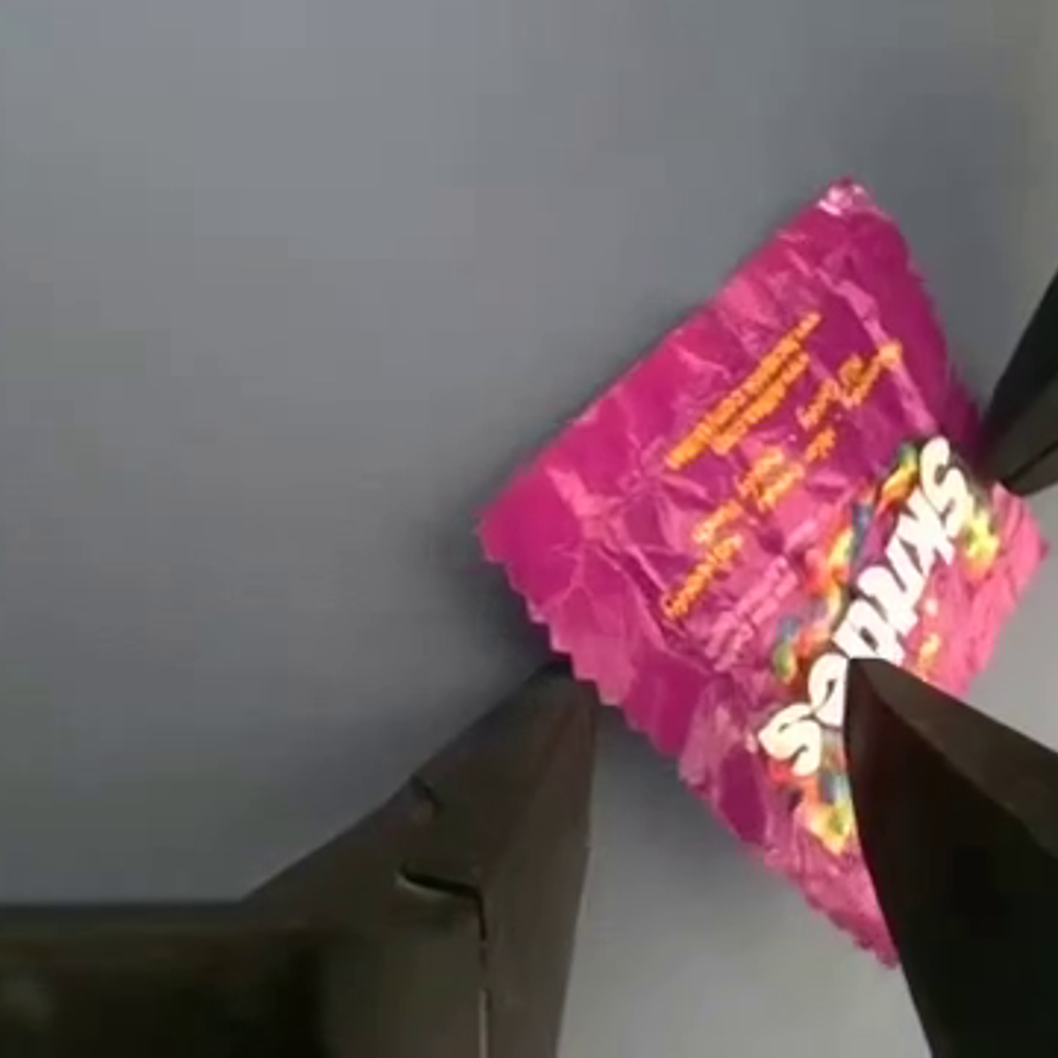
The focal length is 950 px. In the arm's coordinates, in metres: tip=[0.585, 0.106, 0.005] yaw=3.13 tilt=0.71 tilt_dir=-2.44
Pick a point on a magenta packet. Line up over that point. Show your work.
Magenta packet: pixel (750, 530)
Where the gripper would land: (717, 692)
Offset right in the picture ~ 0.003 m
Offset up in the picture ~ 0.019 m
Picture right, in the arm's axes = (cos(yaw), sin(yaw)) = (cos(3.13), sin(3.13)) = (-1.000, 0.012)
Picture up, in the arm's axes = (-sin(yaw), cos(yaw)) = (-0.012, -1.000)
Move = offset right * picture right + offset up * picture up = 0.003 * (-1.000, 0.012) + 0.019 * (-0.012, -1.000) = (-0.003, -0.019) m
Target = tip + move = (0.585, 0.106) + (-0.003, -0.019) = (0.582, 0.087) m
Length of the move = sqrt((-0.003)**2 + (-0.019)**2) = 0.019 m
Lined up before the move (within 0.02 m)? 0.019 < 0.02, so yes
